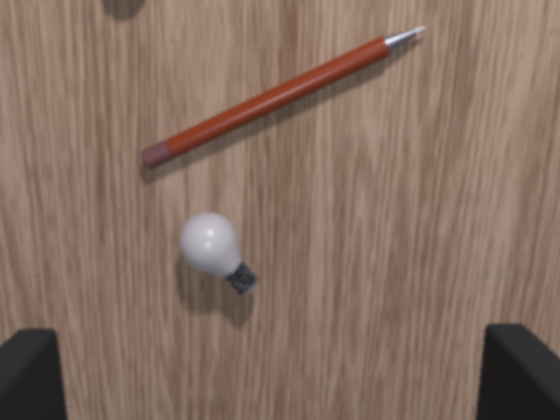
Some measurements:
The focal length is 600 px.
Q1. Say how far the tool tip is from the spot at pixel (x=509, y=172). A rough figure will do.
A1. Roughly 25 centimeters.

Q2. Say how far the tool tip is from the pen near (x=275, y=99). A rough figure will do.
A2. Roughly 21 centimeters.

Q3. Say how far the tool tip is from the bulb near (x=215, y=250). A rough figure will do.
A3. Roughly 19 centimeters.

